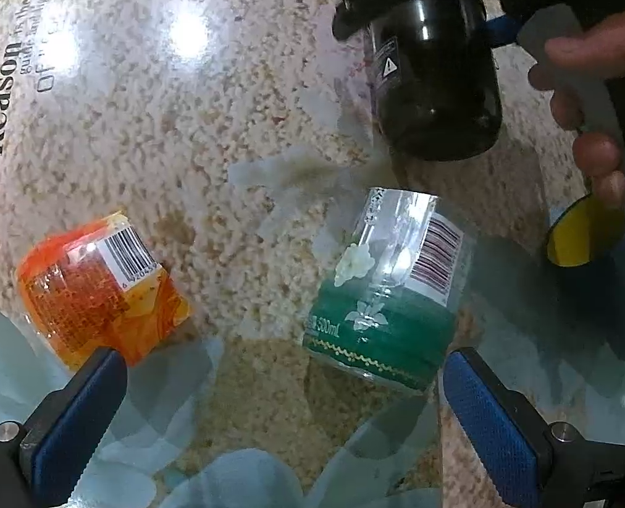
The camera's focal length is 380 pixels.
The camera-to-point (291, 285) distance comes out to 19.4cm.
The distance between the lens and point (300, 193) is 20.1cm.
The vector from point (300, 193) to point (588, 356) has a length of 25.7cm.
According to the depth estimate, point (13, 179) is 16.6cm from the camera.
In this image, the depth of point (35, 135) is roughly 17.2cm.
